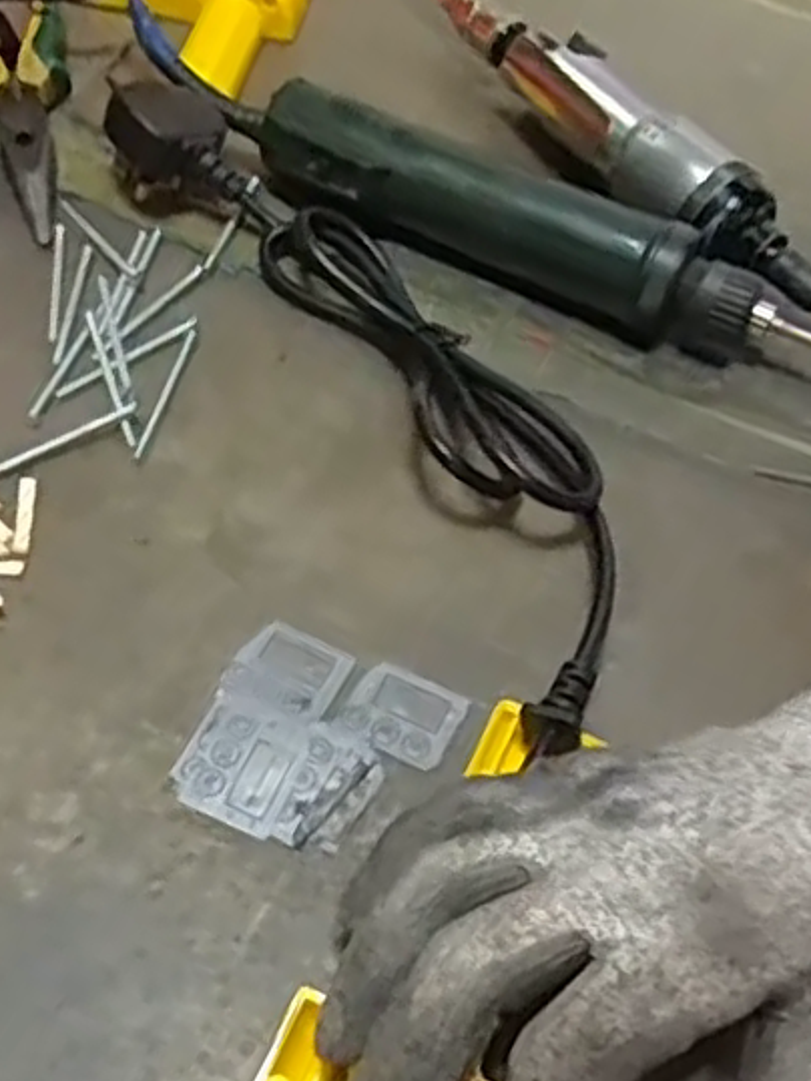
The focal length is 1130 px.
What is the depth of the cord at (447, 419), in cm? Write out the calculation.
Edges: (134, 79), (583, 742)
Real size ≈ 29.5 cm
Apparent size = √((583 − 134)² + (742 − 79)²) = 801 px
Depth = focal length × real size ÷ apparent size = 1130 × 29.5 ÷ 801 = 41.6 cm
